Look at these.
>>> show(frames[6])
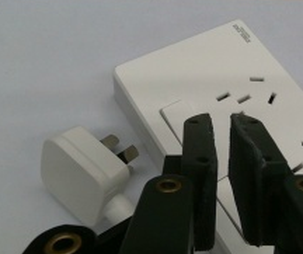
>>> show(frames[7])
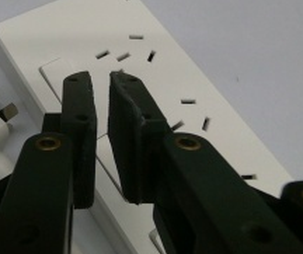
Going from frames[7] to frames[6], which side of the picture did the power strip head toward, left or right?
right
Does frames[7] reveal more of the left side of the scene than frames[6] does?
no
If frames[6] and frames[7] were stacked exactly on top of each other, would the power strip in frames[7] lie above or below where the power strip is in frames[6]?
above
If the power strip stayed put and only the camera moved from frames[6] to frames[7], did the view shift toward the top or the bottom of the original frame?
the bottom
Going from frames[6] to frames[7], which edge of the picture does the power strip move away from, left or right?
right
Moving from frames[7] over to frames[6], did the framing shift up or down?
up
